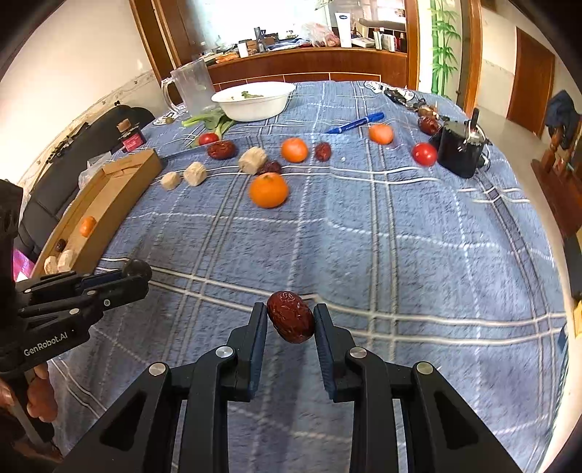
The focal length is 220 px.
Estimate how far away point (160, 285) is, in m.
0.183
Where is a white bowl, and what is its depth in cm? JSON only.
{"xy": [239, 109], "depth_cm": 31.2}
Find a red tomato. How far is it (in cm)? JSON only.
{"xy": [425, 153], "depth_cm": 20.5}
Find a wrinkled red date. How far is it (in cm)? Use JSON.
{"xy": [290, 314], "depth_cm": 11.0}
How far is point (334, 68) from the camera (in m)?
0.642
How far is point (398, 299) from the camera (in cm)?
14.2
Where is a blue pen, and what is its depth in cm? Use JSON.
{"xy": [373, 117], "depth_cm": 29.5}
